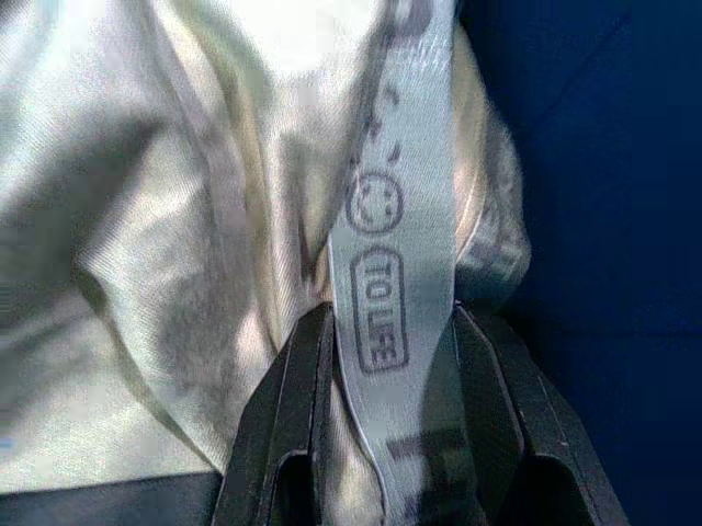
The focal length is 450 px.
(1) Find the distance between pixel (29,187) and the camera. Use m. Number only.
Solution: 0.070
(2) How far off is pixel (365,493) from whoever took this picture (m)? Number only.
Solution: 0.101
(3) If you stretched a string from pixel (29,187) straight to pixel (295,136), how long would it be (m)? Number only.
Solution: 0.047
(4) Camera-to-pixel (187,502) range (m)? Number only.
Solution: 0.089
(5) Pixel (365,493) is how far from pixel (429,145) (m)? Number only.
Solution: 0.080
